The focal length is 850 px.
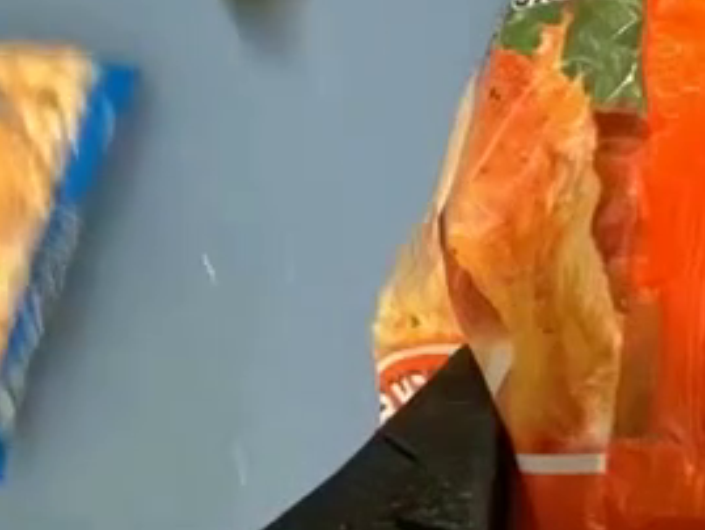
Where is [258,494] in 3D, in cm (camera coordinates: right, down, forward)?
(-2.6, 6.6, 26.0)

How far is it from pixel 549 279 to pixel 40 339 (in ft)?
0.770

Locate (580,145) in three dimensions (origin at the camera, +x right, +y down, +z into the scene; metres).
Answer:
(0.019, -0.010, 0.070)

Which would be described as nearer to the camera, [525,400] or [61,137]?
[525,400]

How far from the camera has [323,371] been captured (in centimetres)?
26.0

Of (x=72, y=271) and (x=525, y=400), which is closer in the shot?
(x=525, y=400)

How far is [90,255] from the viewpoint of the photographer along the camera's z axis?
0.278 m

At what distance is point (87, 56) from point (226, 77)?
0.149ft

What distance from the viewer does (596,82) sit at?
0.235 feet

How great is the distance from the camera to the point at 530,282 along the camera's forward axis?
0.071 m

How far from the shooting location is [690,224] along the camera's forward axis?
6.3 centimetres

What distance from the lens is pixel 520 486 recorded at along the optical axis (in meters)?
0.067

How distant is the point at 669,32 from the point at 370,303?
194 mm

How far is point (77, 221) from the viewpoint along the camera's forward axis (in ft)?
0.886

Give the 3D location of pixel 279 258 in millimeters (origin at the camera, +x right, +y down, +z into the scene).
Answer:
(-21, -2, 267)

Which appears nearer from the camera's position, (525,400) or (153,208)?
(525,400)

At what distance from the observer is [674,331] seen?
0.061m

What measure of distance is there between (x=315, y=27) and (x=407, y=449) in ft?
0.718

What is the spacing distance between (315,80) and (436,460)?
0.699ft

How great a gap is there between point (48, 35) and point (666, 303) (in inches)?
10.50

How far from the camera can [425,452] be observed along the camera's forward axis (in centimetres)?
7.2
